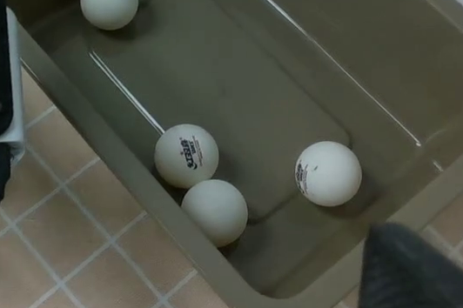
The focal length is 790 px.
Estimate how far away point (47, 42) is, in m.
0.549
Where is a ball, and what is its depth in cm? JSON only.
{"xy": [187, 150], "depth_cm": 47.2}
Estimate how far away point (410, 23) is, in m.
0.489
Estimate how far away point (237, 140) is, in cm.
51.8
